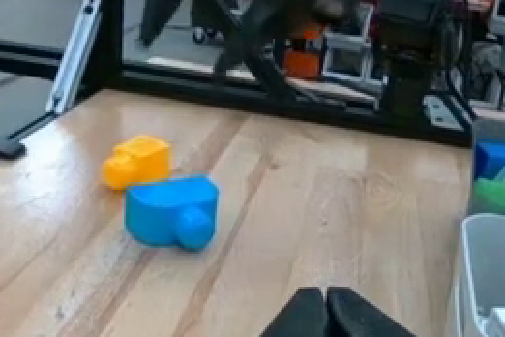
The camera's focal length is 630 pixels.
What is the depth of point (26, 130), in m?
0.61
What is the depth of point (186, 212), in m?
0.44
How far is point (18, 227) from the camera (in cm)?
45.0
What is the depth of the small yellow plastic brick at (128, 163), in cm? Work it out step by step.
Actual size ≈ 6.1 cm
Endpoints: (101, 170), (171, 153)
Size in the image = √((171 - 101)² + (170 - 153)²) = 72 px
Depth = focal length · actual size / size in the image = 630 · 6.1 / 72 = 53.4 cm
